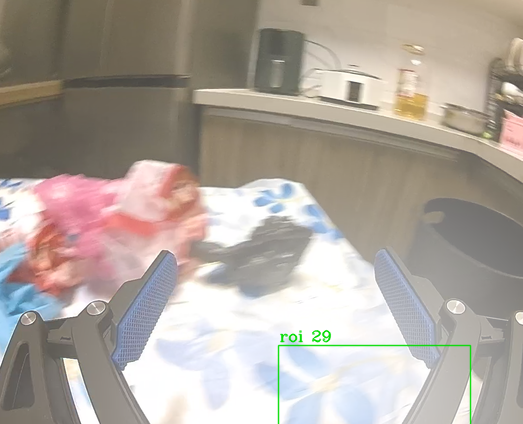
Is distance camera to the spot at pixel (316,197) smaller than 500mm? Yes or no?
No.
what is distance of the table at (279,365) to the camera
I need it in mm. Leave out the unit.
195
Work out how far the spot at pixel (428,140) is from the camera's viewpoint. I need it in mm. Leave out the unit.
712
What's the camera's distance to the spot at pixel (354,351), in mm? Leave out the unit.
206
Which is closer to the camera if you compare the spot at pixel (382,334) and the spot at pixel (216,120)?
spot at pixel (382,334)
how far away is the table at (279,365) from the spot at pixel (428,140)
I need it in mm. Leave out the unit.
801
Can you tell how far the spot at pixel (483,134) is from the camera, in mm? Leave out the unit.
919
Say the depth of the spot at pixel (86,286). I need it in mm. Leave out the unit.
225
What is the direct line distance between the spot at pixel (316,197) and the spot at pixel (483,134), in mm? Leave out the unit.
911
